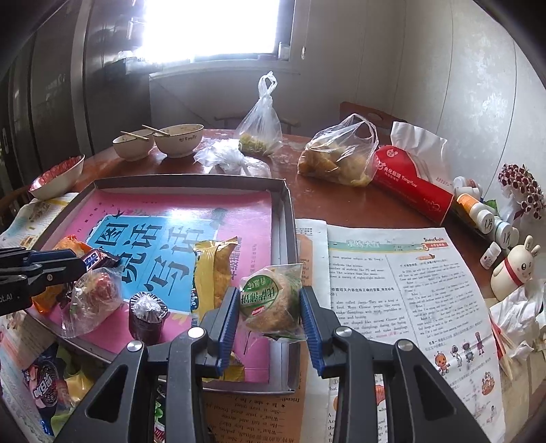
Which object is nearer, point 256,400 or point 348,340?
point 348,340

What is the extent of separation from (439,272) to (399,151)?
247 millimetres

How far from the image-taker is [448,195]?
256 mm

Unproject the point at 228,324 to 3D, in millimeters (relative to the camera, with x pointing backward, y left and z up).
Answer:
(-86, 19, -38)

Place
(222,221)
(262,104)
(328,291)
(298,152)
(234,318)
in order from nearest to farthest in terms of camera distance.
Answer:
(234,318) < (328,291) < (222,221) < (262,104) < (298,152)

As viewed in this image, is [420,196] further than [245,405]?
Yes

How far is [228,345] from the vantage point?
0.261 ft

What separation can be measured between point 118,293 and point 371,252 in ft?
0.835

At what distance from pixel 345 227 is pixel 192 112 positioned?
1231 millimetres

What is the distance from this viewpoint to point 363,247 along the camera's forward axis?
0.758 ft

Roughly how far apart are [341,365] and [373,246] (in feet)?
0.655

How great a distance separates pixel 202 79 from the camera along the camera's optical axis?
911mm

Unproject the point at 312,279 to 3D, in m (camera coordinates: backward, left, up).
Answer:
(-0.189, -0.038, -0.038)

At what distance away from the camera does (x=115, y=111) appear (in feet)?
2.227

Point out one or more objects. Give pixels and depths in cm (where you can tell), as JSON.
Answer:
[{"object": "green-labelled pastry", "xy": [271, 301], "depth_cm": 10.9}, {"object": "yellow packet", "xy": [213, 269], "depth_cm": 13.9}, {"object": "bowls", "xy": [175, 139], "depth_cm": 34.9}, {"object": "dark foil-topped cup", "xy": [147, 315], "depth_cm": 10.6}, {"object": "clear-wrapped sweet", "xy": [91, 296]}]

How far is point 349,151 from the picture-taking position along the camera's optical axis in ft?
1.061

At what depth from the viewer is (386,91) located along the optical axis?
907 millimetres

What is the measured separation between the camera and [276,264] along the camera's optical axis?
186 millimetres
